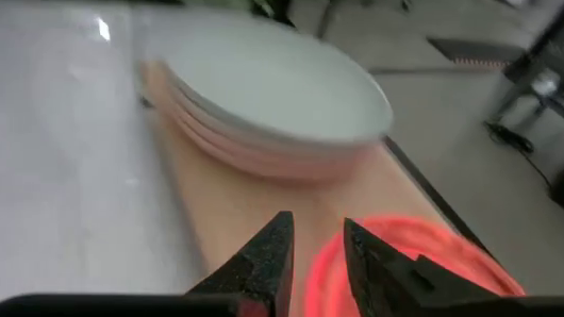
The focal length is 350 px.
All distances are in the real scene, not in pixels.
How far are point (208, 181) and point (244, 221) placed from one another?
41mm

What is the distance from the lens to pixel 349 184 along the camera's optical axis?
281 millimetres

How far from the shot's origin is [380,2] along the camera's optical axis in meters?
3.429

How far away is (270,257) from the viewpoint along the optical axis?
0.074m

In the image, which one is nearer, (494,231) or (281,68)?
(281,68)

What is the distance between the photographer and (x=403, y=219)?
25.4 cm

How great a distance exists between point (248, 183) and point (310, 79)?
4.81 inches

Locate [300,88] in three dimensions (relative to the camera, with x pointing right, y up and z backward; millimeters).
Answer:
(16, 62, -308)

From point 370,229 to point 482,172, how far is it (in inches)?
77.69

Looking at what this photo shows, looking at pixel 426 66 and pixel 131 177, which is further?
pixel 426 66

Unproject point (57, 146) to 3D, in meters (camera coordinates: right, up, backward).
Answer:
(-0.191, 0.010, -0.292)

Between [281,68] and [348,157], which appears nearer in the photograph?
[348,157]

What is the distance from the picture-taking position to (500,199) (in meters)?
1.788

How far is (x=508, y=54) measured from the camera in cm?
331.3

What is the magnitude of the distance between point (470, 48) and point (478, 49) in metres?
0.088

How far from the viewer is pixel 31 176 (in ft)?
0.872

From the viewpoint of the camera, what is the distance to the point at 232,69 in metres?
0.288
